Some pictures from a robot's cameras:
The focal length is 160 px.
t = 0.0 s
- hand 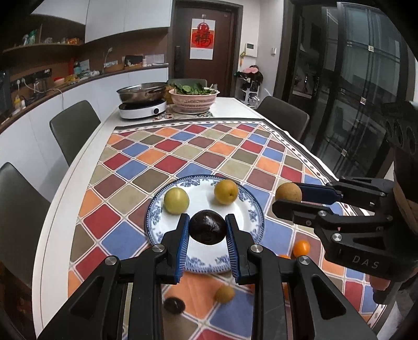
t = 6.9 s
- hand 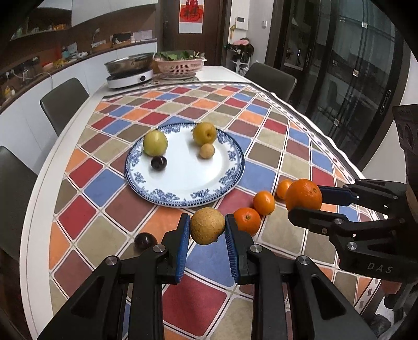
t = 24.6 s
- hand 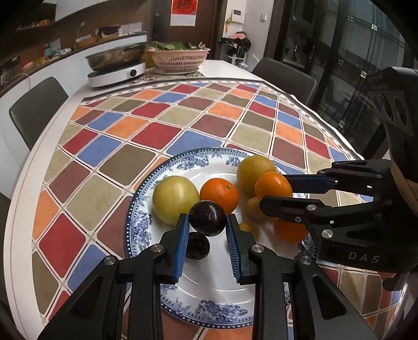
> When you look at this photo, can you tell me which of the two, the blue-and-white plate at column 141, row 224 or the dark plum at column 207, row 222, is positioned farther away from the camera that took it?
the blue-and-white plate
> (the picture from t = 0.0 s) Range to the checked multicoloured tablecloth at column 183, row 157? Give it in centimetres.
44.8cm
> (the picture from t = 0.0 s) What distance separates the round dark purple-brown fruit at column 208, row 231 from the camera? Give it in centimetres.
10.8cm
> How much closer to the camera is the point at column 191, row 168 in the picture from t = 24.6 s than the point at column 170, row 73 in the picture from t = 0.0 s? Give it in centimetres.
146.0cm
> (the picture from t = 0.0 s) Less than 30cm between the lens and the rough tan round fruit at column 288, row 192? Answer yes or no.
yes
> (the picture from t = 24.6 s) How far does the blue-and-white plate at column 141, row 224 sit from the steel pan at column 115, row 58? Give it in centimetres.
56.8cm
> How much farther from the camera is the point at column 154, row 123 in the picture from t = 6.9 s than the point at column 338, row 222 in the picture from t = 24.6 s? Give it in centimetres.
31.6cm
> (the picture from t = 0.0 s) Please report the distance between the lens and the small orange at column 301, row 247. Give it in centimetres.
22.3cm
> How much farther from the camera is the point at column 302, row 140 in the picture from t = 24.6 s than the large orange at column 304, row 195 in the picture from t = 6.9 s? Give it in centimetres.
18.1cm
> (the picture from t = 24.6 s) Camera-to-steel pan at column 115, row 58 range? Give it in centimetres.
36.9cm
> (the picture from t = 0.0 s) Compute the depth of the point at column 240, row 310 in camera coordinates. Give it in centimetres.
16.9cm
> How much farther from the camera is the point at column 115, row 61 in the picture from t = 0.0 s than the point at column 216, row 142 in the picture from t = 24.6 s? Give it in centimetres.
110.9cm
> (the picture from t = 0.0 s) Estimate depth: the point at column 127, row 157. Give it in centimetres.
43.5cm
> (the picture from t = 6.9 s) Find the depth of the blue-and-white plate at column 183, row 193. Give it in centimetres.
23.8cm
